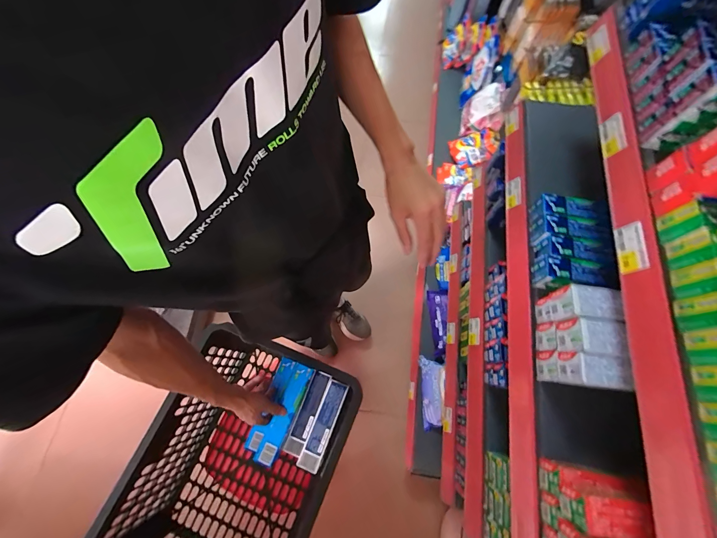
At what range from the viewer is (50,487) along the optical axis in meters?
1.186

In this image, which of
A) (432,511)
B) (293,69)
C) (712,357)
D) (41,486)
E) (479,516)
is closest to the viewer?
(293,69)

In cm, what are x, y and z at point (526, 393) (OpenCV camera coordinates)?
(26.3, 19.5, 47.7)

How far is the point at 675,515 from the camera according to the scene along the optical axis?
28.7cm

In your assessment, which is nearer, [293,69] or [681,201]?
[293,69]

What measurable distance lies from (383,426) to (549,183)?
1060 millimetres

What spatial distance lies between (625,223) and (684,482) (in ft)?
0.931

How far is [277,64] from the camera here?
205mm

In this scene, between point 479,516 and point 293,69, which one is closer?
point 293,69

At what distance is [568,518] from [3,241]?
57.6 cm

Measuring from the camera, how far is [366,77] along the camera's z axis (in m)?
0.401

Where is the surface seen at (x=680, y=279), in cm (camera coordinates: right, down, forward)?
(34.6, 1.1, 32.6)

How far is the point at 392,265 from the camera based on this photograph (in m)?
1.357

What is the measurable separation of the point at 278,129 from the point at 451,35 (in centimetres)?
191.0

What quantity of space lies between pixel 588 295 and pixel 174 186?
0.506 metres

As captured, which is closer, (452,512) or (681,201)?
(681,201)

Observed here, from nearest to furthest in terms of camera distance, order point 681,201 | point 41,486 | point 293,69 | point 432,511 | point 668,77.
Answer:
point 293,69 → point 681,201 → point 668,77 → point 432,511 → point 41,486

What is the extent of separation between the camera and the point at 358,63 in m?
0.395

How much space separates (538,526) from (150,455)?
0.654 meters

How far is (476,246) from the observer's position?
2.611 ft

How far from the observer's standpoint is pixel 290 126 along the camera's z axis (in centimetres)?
23.8

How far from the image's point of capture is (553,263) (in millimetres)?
488

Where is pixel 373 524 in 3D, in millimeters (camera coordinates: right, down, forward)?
(54, 914, 1086)
